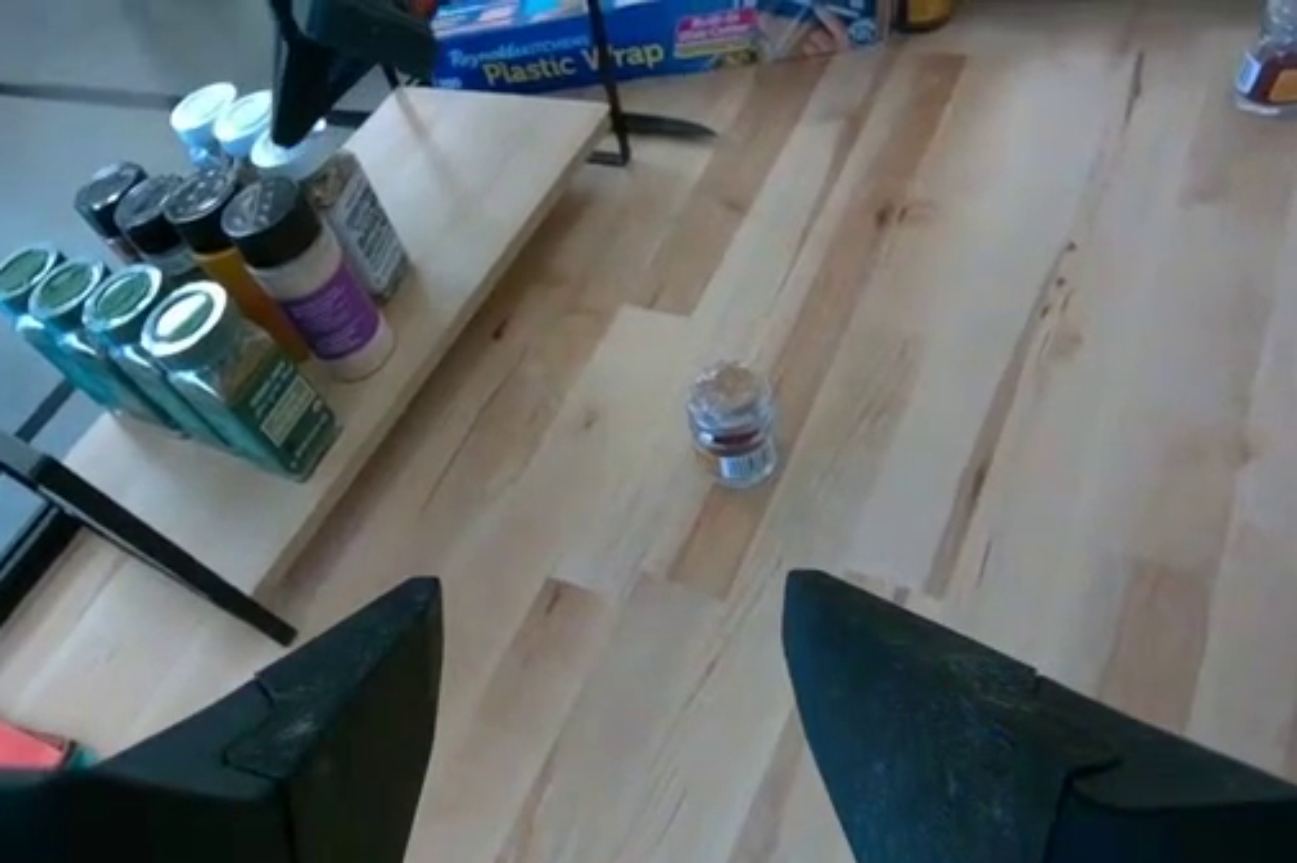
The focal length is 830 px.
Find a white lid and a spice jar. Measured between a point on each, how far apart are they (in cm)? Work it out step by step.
White lid: pixel (193, 116), depth ≈ 48.8 cm
Spice jar: pixel (319, 165), depth ≈ 44.4 cm
Difference across the image ≈ 9.7 cm
Depth difference = 48.8 - 44.4 = 4.4 cm
Straight-line distance = sqrt(difference across the image^2 + depth difference^2) = sqrt(9.7^2 + 4.4^2) = 10.7 cm
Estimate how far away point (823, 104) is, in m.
0.563
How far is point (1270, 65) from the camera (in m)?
0.434
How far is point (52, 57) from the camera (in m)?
3.336
